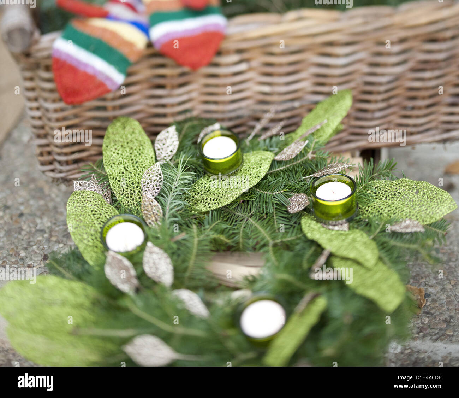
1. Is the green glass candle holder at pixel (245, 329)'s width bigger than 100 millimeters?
no
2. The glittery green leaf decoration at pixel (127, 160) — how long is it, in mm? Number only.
105
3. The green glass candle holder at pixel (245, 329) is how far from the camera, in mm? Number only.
552
